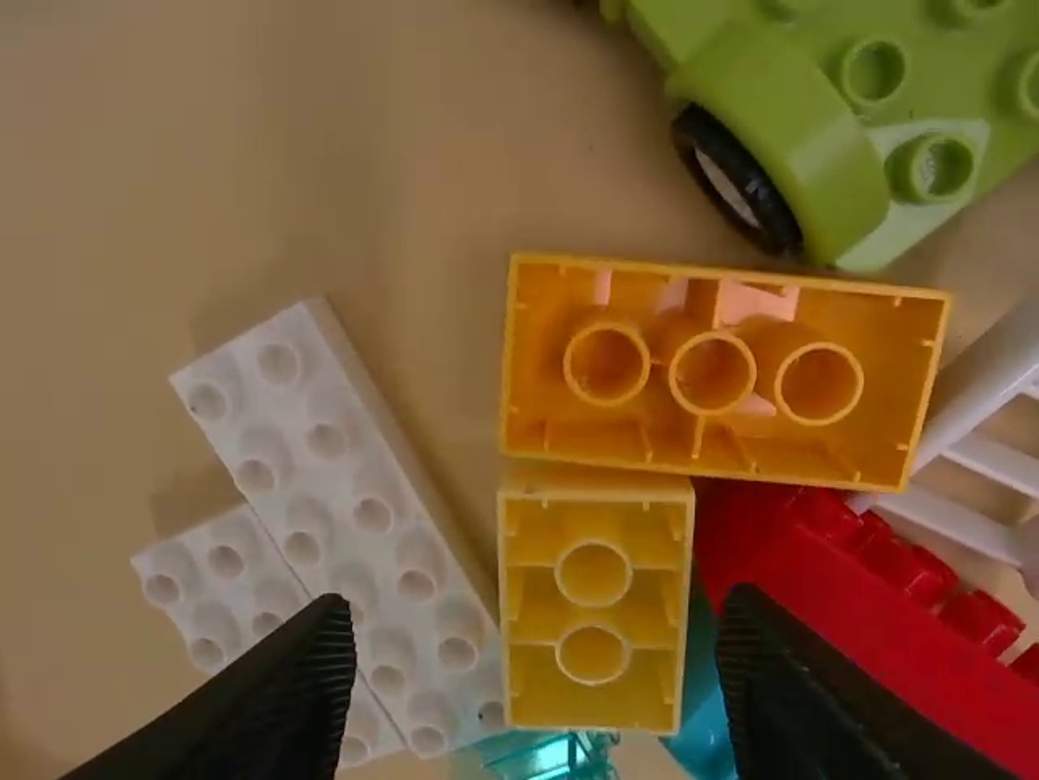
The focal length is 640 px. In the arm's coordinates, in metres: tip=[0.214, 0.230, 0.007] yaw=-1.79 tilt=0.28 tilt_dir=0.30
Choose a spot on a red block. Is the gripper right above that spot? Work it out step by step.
Red block: at (828, 585)
Spot straight below the gripper: (549, 577)
Offset right in the picture: about 0.046 m
Offset up in the picture: about 0.002 m
Picture right, in the arm's axes = (cos(yaw), sin(yaw)) = (cos(-1.79), sin(-1.79)) = (-0.217, -0.976)
Picture up, in the arm's axes = (-sin(yaw), cos(yaw)) = (0.976, -0.217)
Move = offset right * picture right + offset up * picture up = 0.046 * (-0.217, -0.976) + 0.002 * (0.976, -0.217) = (-0.008, -0.045) m
Target = tip + move = (0.214, 0.230) + (-0.008, -0.045) = (0.206, 0.185) m
Length of the move = sqrt((-0.008)^2 + (-0.045)^2) = 0.046 m
Lined up (within 0.02 m)? 0.046 >= 0.02, so no
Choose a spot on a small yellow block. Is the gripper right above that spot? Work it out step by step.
Small yellow block: at (591, 605)
Spot straight below the gripper: (549, 577)
Offset right in the picture: about 0.007 m
Offset up in the picture: about -0.005 m
Picture right, in the arm's axes = (cos(yaw), sin(yaw)) = (cos(-1.79), sin(-1.79)) = (-0.217, -0.976)
Picture up, in the arm's axes = (-sin(yaw), cos(yaw)) = (0.976, -0.217)
Move = offset right * picture right + offset up * picture up = 0.007 * (-0.217, -0.976) + (-0.005) * (0.976, -0.217) = (-0.006, -0.006) m
Target = tip + move = (0.214, 0.230) + (-0.006, -0.006) = (0.208, 0.224) m
Length of the move = sqrt((-0.006)^2 + (-0.006)^2) = 0.008 m
Lined up (within 0.02 m)? 0.008 < 0.02, so yes
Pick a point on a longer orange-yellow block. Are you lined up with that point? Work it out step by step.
Longer orange-yellow block: at (715, 369)
Spot straight below the gripper: (549, 577)
Offset right in the picture: about 0.027 m
Offset up in the picture: about 0.037 m
Picture right, in the arm's axes = (cos(yaw), sin(yaw)) = (cos(-1.79), sin(-1.79)) = (-0.217, -0.976)
Picture up, in the arm's axes = (-sin(yaw), cos(yaw)) = (0.976, -0.217)
Move = offset right * picture right + offset up * picture up = 0.027 * (-0.217, -0.976) + 0.037 * (0.976, -0.217) = (0.030, -0.034) m
Target = tip + move = (0.214, 0.230) + (0.030, -0.034) = (0.244, 0.196) m
Length of the move = sqrt(0.030^2 + (-0.034)^2) = 0.045 m
Lined up (within 0.02 m)? 0.045 >= 0.02, so no
